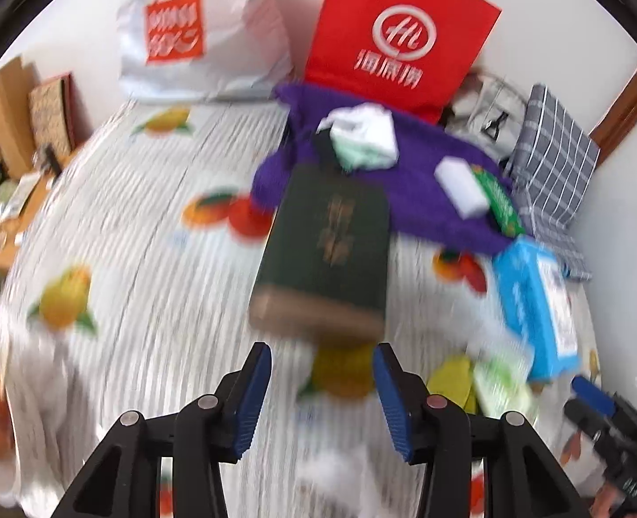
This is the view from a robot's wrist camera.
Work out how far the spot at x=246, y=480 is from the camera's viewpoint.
5.2 inches.
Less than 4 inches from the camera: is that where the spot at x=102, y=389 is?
Nope.
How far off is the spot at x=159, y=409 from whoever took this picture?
5.6 inches.
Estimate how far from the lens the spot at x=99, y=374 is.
5.4 inches.
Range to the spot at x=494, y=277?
11.2 inches.
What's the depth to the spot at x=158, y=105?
11.5 inches.
